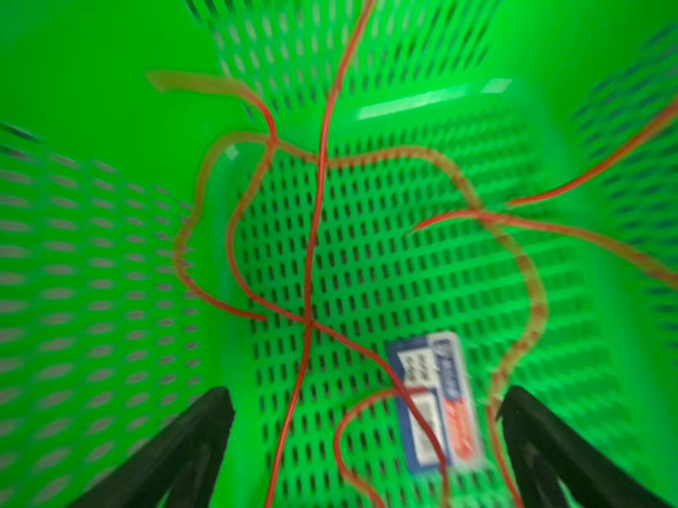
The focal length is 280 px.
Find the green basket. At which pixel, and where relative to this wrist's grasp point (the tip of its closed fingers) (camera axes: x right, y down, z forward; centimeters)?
[77, 110], offset (-10.1, -9.6, 1.1)

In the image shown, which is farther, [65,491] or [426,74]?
[426,74]

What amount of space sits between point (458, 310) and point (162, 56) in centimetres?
16.8

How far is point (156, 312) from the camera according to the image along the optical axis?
0.408ft

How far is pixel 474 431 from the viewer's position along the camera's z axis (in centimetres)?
12.6

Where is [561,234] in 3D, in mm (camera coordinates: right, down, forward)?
(113, -9, 136)

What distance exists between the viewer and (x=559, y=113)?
0.138 m

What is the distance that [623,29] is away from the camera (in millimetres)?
103

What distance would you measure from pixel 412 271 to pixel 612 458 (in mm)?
113

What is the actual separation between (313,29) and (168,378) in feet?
0.496

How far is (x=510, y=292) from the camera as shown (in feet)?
0.443

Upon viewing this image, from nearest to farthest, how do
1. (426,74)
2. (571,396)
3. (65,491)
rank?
(65,491) < (571,396) < (426,74)

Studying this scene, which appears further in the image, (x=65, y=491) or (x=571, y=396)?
(x=571, y=396)

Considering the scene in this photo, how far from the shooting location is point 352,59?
136mm

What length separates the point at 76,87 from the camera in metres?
0.106

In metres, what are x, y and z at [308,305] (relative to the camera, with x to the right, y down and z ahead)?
(-0.014, 0.024, 0.144)

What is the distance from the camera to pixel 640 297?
0.117 meters

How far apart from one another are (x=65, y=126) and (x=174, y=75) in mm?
44
